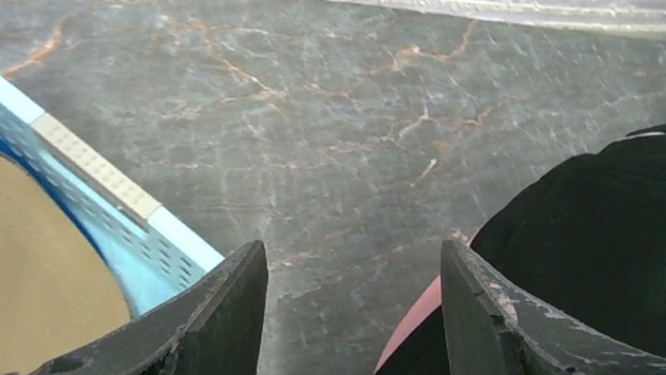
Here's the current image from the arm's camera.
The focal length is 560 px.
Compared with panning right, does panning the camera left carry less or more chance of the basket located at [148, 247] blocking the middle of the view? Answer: More.
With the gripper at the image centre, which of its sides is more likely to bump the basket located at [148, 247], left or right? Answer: Left.
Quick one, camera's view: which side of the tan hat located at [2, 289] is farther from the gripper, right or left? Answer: Left.
